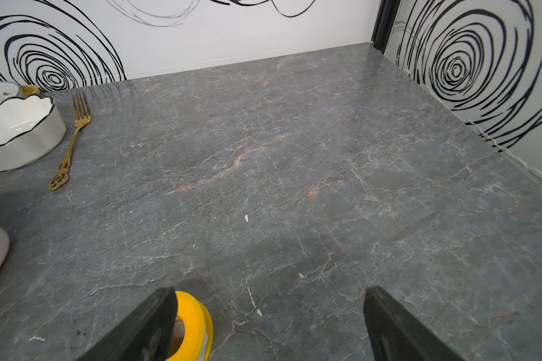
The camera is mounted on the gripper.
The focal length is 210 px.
Q: Suppose a radar at the camera lens pinged once. Would the echo off the gold fork located at (x=62, y=173) arrive after the echo off the yellow tape spool located at (x=194, y=315)? Return JSON.
A: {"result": "yes"}
Q: To move the yellow tape spool located at (x=194, y=315) onto the spot of the gold fork located at (x=62, y=173) by the shortest path, which way does it go in the image, left or right? Return JSON.
A: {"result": "left"}
Q: Would the gold fork located at (x=62, y=173) appear on the left or right if this photo were shown unmirrored? Return JSON.
A: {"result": "left"}
